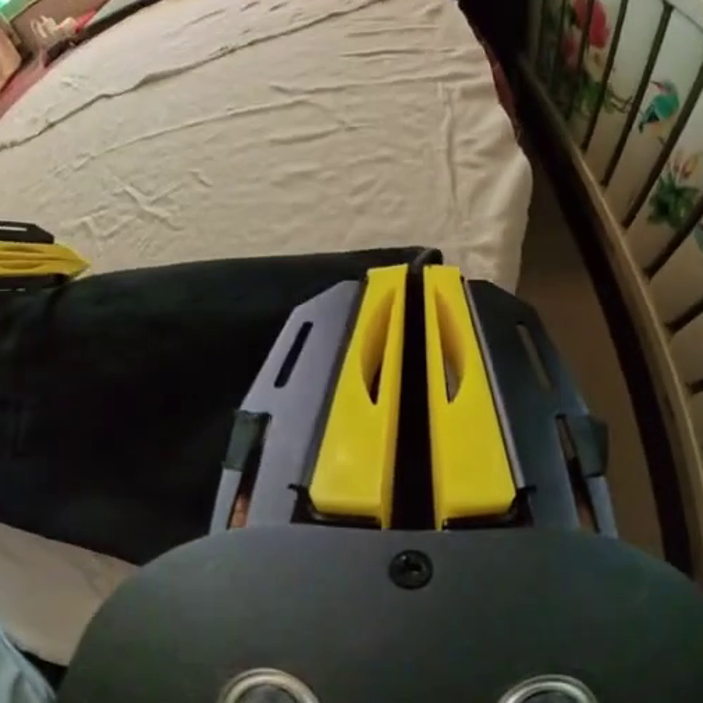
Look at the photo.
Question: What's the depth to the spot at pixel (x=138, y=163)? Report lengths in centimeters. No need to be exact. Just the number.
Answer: 47

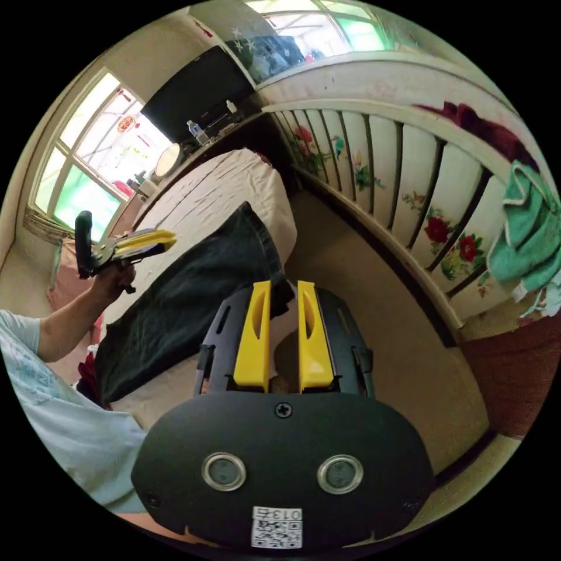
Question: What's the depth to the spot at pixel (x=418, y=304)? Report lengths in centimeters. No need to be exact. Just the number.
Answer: 79

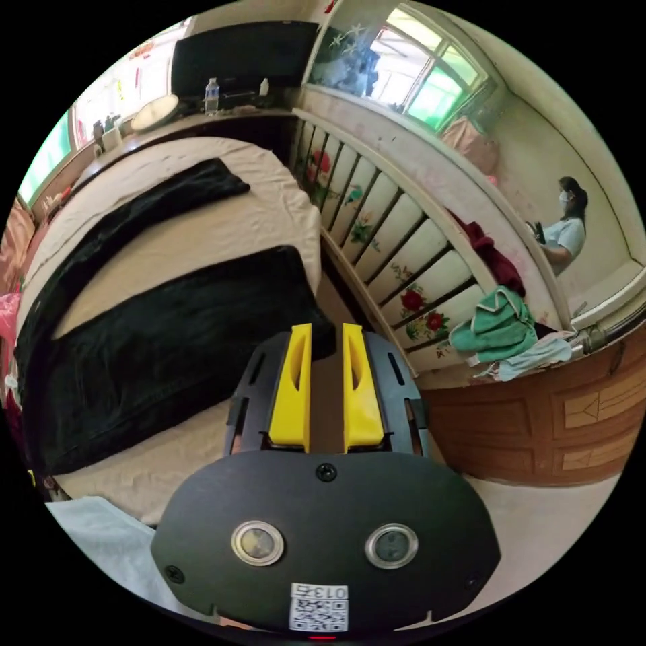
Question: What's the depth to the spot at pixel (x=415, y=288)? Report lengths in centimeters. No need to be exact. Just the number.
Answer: 71

